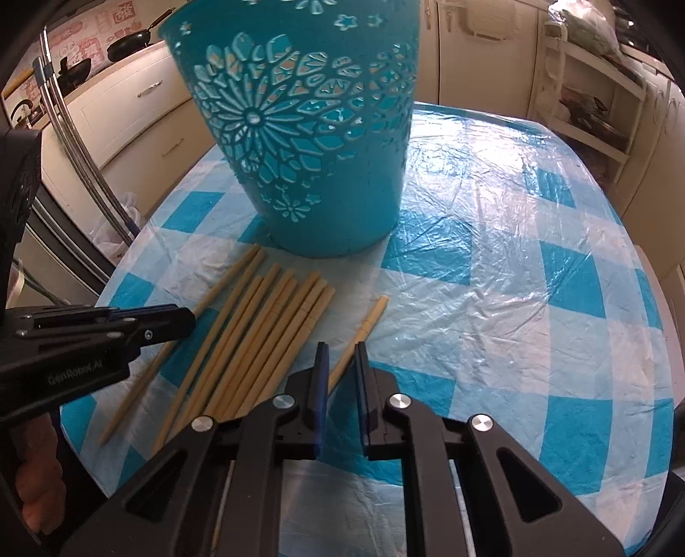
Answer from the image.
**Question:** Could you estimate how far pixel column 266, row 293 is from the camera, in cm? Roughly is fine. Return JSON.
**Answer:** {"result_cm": 16}

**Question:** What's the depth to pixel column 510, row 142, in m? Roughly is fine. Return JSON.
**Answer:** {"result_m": 0.22}

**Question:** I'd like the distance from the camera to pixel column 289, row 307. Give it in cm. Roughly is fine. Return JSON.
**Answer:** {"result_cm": 15}

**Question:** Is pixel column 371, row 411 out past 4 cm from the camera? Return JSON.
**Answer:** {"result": true}

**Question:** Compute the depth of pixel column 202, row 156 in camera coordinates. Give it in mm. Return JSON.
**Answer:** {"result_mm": 1117}

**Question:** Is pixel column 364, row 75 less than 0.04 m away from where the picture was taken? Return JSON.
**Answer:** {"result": false}

